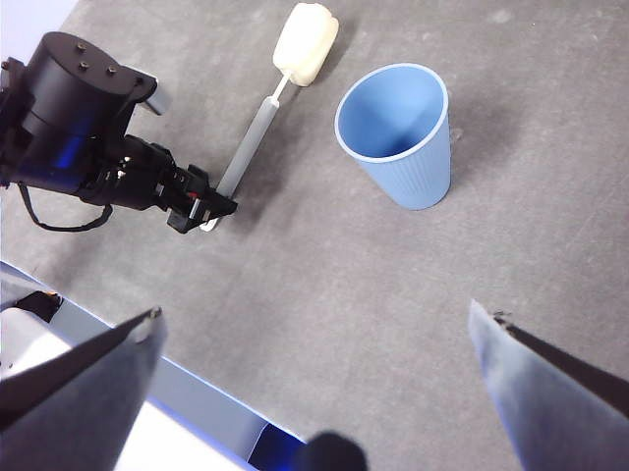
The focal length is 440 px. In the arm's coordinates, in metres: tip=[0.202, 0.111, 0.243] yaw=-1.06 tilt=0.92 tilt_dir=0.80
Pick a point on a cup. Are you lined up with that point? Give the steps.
Cup: at (398, 137)
Where the gripper would land if lowered straight down: (430, 413)
Gap right in the image: about 0.003 m
Gap up in the image: about 0.223 m
Image right, in the arm's axes = (cos(yaw), sin(yaw)) = (cos(-1.06), sin(-1.06)) = (0.489, -0.872)
Image up, in the arm's axes = (-sin(yaw), cos(yaw)) = (0.872, 0.489)
Move = gap right * image right + gap up * image up = 0.003 * (0.489, -0.872) + 0.223 * (0.872, 0.489) = (0.196, 0.106) m
New position = tip + move = (0.202, 0.111) + (0.196, 0.106) = (0.398, 0.217) m
Distance to move = sqrt(0.196^2 + 0.106^2) = 0.223 m
Lined up (within 0.02 m)? 0.223 >= 0.02, so no
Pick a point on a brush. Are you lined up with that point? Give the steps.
Brush: at (251, 147)
Where the gripper would land if lowered straight down: (430, 413)
Gap right in the image: about -0.162 m
Gap up in the image: about 0.276 m
Image right, in the arm's axes = (cos(yaw), sin(yaw)) = (cos(-1.06), sin(-1.06)) = (0.489, -0.872)
Image up, in the arm's axes = (-sin(yaw), cos(yaw)) = (0.872, 0.489)
Move = gap right * image right + gap up * image up = -0.162 * (0.489, -0.872) + 0.276 * (0.872, 0.489) = (0.161, 0.276) m
New position = tip + move = (0.202, 0.111) + (0.161, 0.276) = (0.363, 0.387) m
Distance to move = sqrt(0.161^2 + 0.276^2) = 0.320 m
Lined up (within 0.02 m)? 0.320 >= 0.02, so no
